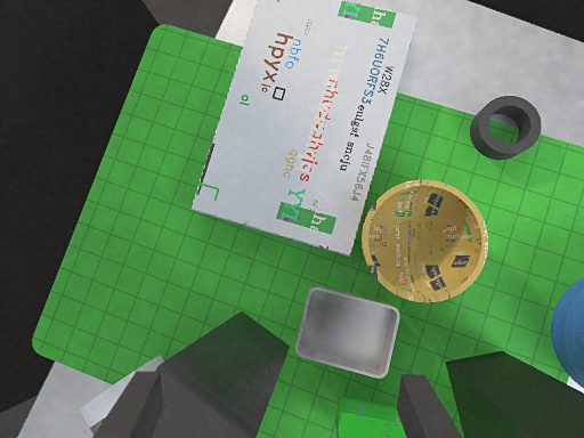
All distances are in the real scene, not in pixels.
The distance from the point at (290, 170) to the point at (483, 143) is 6 inches.
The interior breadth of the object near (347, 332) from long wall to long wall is 2 inches.
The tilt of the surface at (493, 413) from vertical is 0°.
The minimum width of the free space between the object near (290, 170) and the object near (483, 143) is 3 inches.
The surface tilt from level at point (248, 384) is 90°.
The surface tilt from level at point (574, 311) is 88°.
